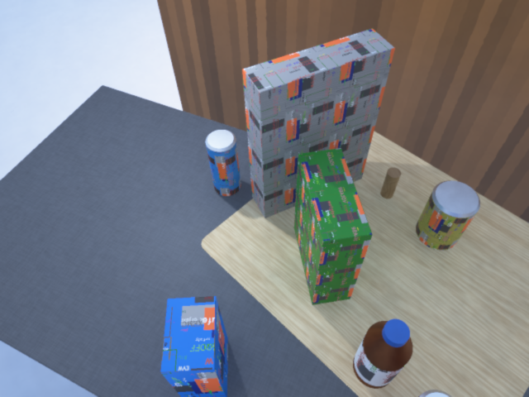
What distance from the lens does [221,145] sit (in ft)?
2.356

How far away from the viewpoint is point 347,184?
1.888 feet

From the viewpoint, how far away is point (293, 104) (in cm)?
59.5

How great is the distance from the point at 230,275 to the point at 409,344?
0.314 m

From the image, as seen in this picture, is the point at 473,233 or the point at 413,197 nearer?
the point at 473,233

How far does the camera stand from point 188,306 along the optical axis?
0.522 meters

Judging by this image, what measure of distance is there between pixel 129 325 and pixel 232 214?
262 millimetres

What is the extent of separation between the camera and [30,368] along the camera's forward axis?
129.5cm

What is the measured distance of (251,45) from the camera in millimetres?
1107

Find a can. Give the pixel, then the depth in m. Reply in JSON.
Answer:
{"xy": [223, 162], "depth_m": 0.738}

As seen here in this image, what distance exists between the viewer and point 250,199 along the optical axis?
2.676ft

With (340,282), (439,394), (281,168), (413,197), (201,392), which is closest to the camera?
(439,394)

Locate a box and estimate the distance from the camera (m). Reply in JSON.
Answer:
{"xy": [329, 226], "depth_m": 0.536}

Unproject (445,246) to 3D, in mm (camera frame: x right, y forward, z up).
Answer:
(312, 725, -83)

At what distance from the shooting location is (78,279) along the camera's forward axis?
2.370ft

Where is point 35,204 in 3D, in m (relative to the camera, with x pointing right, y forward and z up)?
(-0.446, 0.821, -0.012)

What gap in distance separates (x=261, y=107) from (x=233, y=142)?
16.3 centimetres

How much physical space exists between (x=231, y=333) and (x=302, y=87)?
1.273ft

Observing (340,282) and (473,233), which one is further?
(473,233)
